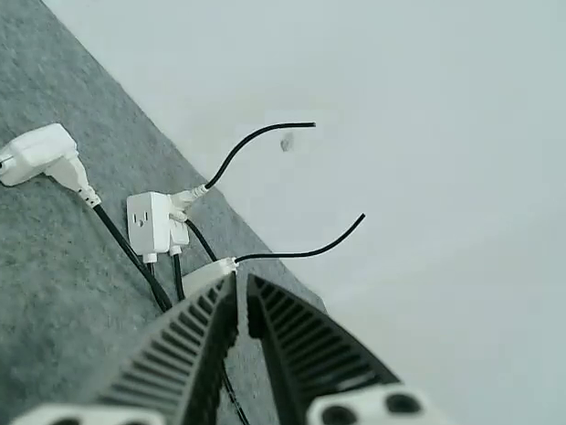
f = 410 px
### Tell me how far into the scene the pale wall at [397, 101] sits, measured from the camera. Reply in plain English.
Seen from the camera, the pale wall at [397, 101] lies at a depth of 52.3 centimeters.

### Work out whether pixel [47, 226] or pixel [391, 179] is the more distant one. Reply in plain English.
Of pixel [47, 226] and pixel [391, 179], the one with the larger depth is pixel [391, 179].

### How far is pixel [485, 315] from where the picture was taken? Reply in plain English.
The depth of pixel [485, 315] is 69.1 centimeters.

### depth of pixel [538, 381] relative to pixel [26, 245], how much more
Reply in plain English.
Measured from the camera, pixel [538, 381] sits behind pixel [26, 245] by 37.5 centimeters.

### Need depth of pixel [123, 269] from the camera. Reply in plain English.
As far as I can tell, pixel [123, 269] is 31.4 centimeters from the camera.

